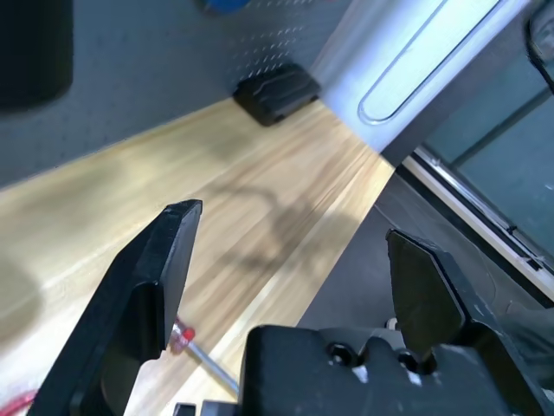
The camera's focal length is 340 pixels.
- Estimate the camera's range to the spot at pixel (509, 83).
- about 66.5 inches
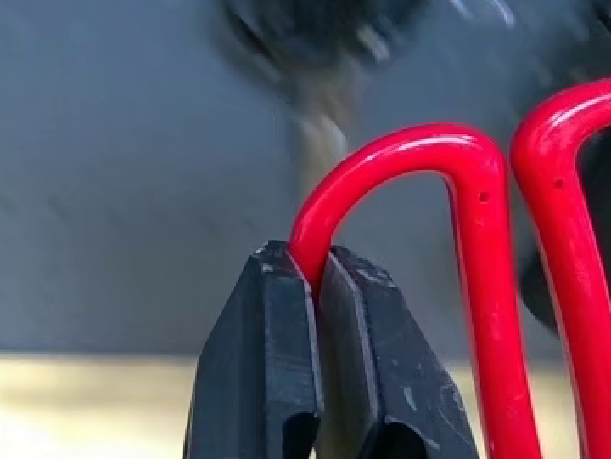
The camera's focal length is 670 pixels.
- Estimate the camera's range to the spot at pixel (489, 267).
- about 4.2 inches
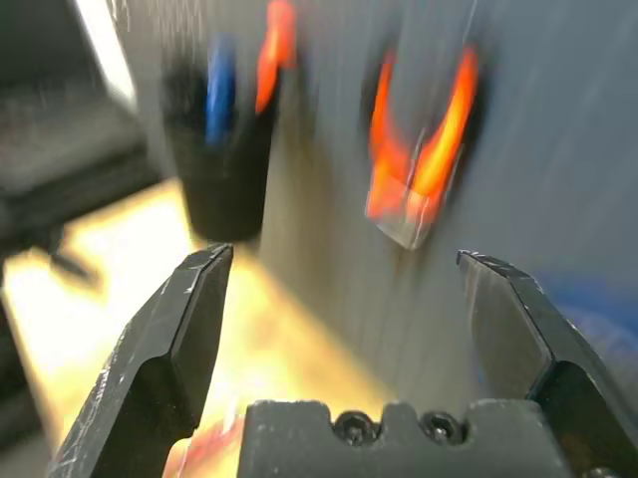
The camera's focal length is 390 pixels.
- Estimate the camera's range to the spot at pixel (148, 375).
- about 3.0 inches
